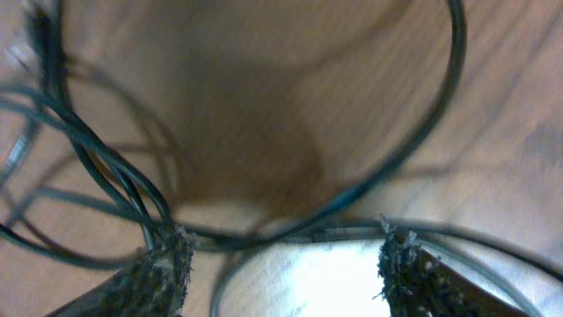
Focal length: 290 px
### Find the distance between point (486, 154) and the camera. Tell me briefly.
Point (486, 154) sits about 13.1 centimetres away.

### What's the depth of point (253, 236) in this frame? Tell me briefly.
I'd say 14.6 centimetres.

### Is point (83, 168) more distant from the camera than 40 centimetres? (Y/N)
N

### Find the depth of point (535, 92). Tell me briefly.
Point (535, 92) sits about 12.8 centimetres away.

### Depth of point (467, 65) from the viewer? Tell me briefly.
Roughly 13.1 centimetres.

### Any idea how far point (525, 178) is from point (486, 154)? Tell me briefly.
That's roughly 2.0 centimetres.

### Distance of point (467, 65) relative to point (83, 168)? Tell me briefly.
Around 20.4 centimetres.

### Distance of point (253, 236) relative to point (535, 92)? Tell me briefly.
14.7 centimetres

